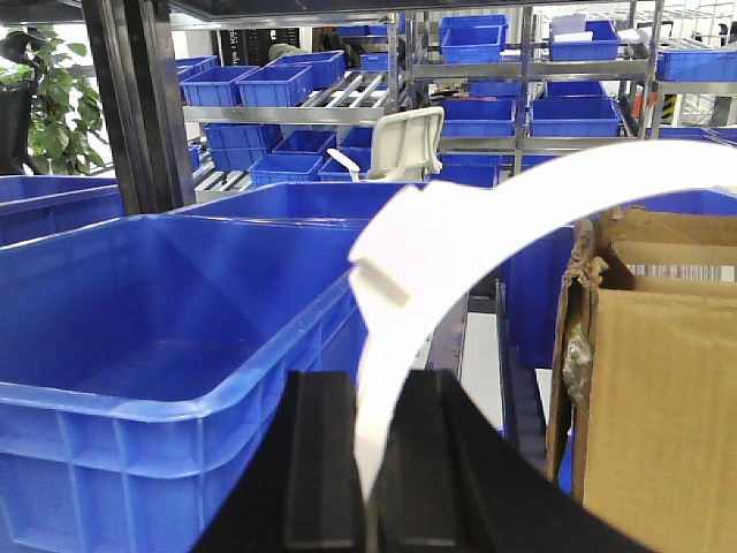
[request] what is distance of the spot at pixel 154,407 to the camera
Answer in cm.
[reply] It's about 23.2 cm away.
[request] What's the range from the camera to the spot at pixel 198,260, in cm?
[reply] The camera is 67.9 cm from the spot at pixel 198,260.
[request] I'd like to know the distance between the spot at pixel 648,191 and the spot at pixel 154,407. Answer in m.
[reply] My estimate is 0.201 m.
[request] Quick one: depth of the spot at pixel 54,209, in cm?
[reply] Approximately 87.8 cm.
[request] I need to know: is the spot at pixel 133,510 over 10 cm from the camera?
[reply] yes
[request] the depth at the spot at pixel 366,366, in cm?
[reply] Its depth is about 10.2 cm.
